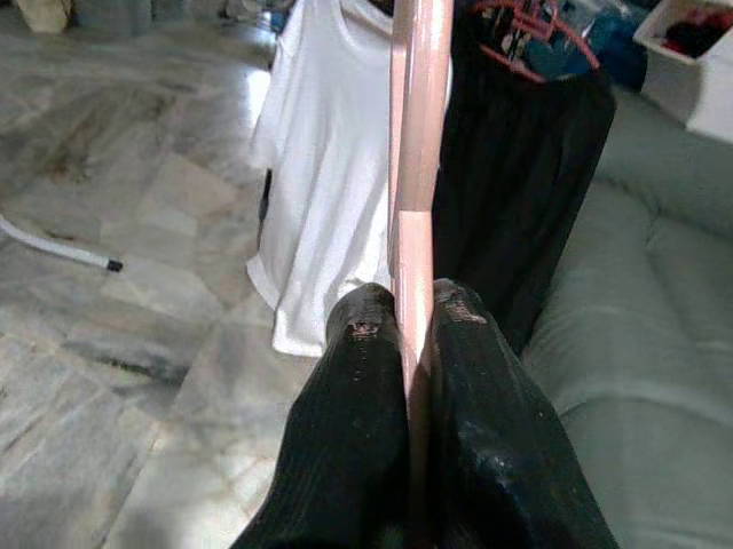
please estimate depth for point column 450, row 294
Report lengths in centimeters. Depth: 8.1 centimeters.
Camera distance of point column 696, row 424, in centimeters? I'd estimate 54.6 centimeters.
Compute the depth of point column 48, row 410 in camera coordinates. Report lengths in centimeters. Looks like 84.7 centimeters.
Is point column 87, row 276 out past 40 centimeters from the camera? Yes
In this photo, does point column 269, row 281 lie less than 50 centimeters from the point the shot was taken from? No
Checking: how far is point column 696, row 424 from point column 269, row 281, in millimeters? The distance is about 865 millimeters.
